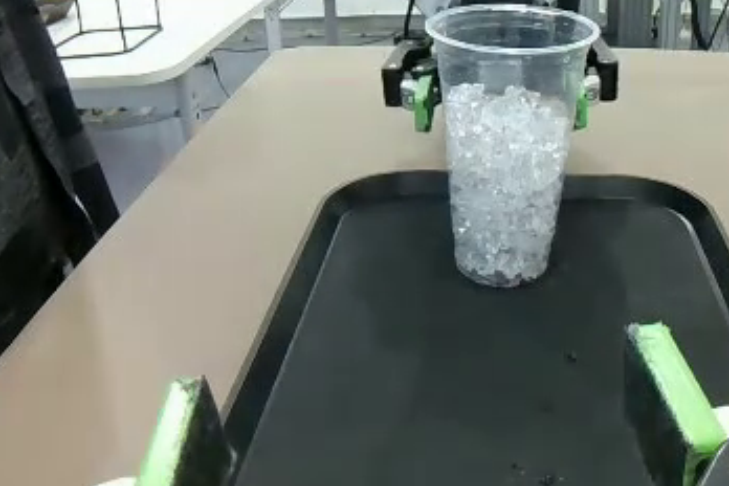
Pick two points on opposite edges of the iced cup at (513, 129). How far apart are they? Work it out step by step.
Physical size: about 15.9 cm
Edges: (513, 7), (513, 285)
Size in the image = 285 - 7 = 278 px
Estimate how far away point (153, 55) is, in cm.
92.1
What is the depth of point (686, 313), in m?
0.401
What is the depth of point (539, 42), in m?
0.414
